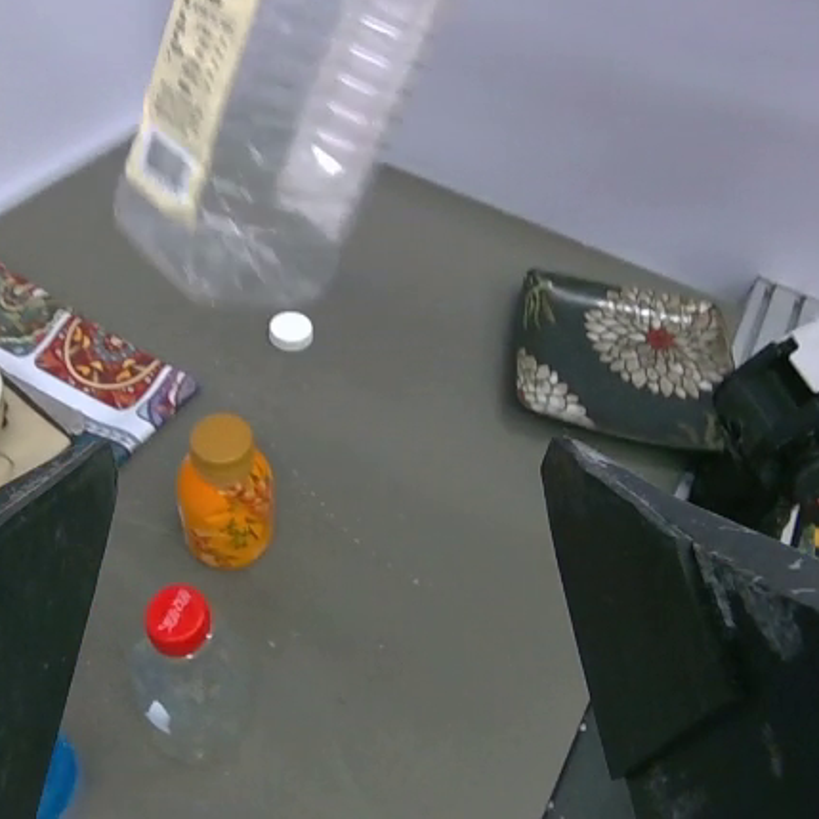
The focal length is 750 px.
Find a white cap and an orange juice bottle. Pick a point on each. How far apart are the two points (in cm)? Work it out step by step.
White cap: pixel (293, 331), depth: about 68.5 cm
Orange juice bottle: pixel (224, 485), depth: about 46.7 cm
Gap across the image: about 11.1 cm
Depth gap = 68.5 - 46.7 = 21.8 cm
Total distance = sqrt(gap across the image^2 + depth gap^2) = sqrt(11.1^2 + 21.8^2) = 24.5 cm
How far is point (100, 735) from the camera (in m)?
0.450
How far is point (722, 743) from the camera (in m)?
0.080
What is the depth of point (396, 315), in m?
0.721
